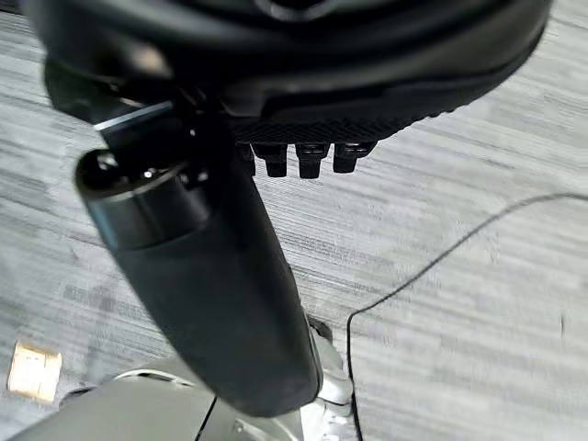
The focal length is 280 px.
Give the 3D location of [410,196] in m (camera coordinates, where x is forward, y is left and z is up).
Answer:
(0.616, -0.260, 0.072)

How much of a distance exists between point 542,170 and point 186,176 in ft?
2.604

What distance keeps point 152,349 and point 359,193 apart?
1.903 ft

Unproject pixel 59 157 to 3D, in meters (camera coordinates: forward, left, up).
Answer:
(0.670, 0.562, 0.170)

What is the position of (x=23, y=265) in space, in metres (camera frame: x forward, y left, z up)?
(0.659, 0.641, -0.090)

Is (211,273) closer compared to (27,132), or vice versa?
(211,273)

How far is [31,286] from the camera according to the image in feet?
2.147

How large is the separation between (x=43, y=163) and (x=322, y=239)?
0.694m

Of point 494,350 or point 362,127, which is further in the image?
point 494,350

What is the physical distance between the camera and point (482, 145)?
61.3cm

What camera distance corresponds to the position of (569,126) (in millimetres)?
605

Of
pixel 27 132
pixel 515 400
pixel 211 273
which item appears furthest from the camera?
pixel 27 132

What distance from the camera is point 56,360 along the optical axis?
24.88 inches

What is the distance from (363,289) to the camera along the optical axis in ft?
2.000

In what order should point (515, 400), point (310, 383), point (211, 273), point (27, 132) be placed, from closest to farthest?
point (211, 273) → point (310, 383) → point (515, 400) → point (27, 132)

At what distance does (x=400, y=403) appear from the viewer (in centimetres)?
59.3

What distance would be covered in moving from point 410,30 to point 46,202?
87.2cm

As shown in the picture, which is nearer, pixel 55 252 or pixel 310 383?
pixel 310 383

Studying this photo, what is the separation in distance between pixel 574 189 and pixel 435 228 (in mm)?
304

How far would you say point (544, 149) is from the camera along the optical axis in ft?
1.982

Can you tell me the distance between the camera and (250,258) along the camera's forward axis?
0.061 meters

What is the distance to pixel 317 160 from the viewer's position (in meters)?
0.143

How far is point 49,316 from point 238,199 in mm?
838
